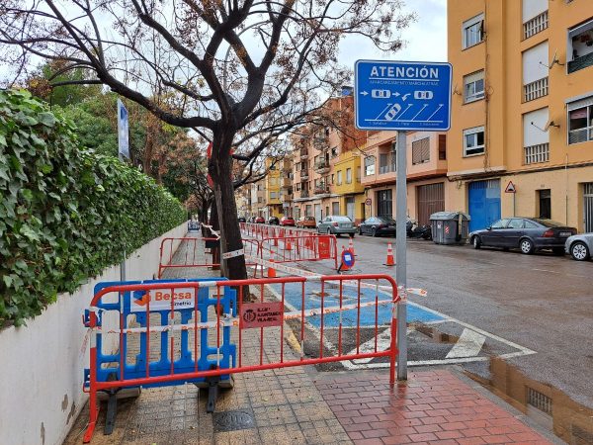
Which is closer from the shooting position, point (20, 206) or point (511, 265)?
point (20, 206)

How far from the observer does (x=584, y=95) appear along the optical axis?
19828 millimetres

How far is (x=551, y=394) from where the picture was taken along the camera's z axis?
179 inches

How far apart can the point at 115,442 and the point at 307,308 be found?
539 cm

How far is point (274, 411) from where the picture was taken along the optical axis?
13.4 feet

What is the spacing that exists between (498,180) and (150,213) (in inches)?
839

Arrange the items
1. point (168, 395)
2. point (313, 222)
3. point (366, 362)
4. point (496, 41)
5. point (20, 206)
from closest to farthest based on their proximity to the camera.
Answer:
point (20, 206)
point (168, 395)
point (366, 362)
point (496, 41)
point (313, 222)

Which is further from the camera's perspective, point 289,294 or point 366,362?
point 289,294

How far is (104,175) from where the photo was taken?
501 cm

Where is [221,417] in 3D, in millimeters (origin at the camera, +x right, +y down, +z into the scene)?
(-641, 1678, 3965)

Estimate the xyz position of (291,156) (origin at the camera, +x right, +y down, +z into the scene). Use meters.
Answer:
(-0.29, -3.45, 24.23)

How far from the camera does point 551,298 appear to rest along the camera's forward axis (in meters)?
9.05

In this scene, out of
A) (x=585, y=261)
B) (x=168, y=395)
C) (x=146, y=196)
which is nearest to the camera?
(x=168, y=395)

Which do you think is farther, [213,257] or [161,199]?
[213,257]

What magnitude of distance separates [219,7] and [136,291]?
532 centimetres

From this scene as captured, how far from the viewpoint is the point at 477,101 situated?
86.5ft

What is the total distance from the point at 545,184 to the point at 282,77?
53.0ft

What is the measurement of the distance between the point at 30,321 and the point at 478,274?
11.8 metres

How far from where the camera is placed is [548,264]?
14.7 metres

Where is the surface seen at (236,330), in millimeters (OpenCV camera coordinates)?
(-876, 1586, 6762)

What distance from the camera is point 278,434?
3658 mm

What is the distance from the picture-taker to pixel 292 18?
8.16m

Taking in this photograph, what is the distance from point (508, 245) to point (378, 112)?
658 inches
